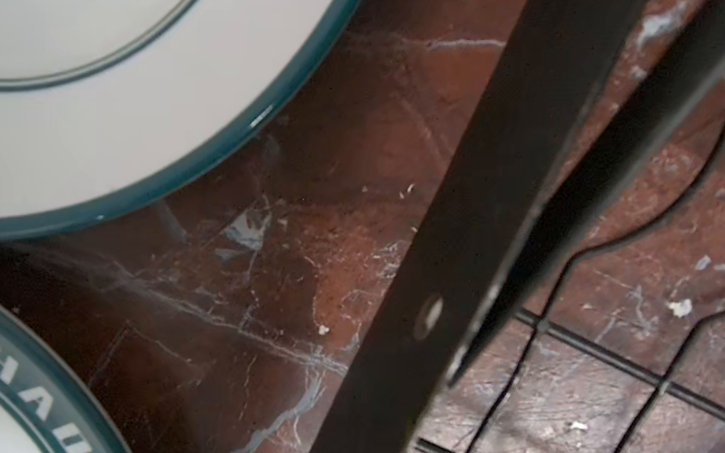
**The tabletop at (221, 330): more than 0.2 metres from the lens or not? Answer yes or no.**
no

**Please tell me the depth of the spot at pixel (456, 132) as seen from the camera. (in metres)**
0.144

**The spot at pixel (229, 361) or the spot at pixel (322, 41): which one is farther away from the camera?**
spot at pixel (229, 361)

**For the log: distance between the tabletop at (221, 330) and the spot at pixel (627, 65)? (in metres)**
0.125

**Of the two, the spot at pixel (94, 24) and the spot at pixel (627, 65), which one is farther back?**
spot at pixel (627, 65)

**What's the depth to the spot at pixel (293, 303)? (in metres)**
0.142

